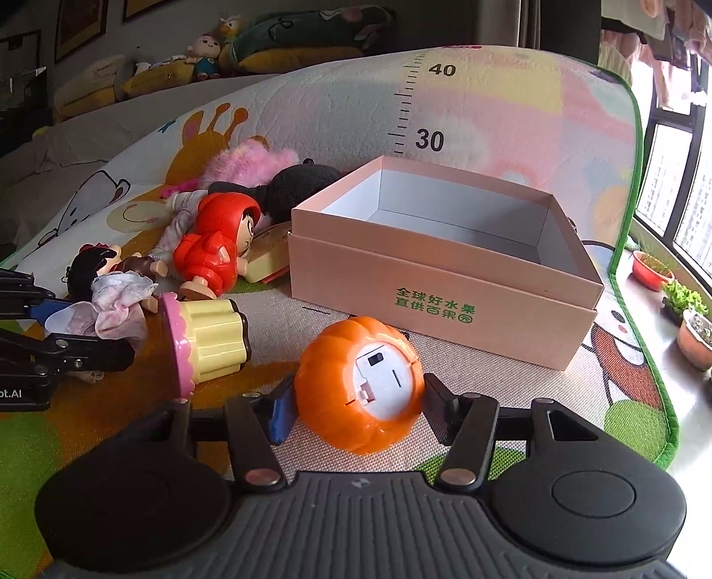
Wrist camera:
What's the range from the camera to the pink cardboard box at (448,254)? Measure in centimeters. roughly 17.5cm
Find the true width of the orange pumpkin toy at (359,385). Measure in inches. roughly 1.9in
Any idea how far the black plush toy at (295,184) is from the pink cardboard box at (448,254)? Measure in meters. roughly 0.148m
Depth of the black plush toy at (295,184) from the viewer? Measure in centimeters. roughly 25.7cm
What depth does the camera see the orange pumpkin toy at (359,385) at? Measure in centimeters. roughly 11.2cm
